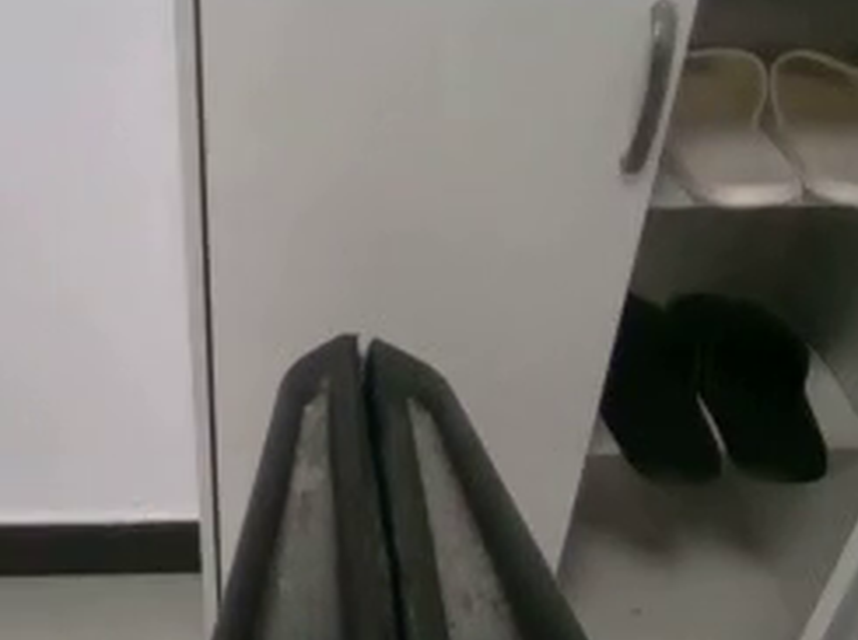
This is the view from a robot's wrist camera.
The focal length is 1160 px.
To grasp the black slipper at [751, 358], what opening width is needed in cm? No need to be exact.
=> About 7cm.
If I'm looking through this camera, how far away is the black slipper at [751, 358] in cm? No need to be exact.
=> About 74cm.
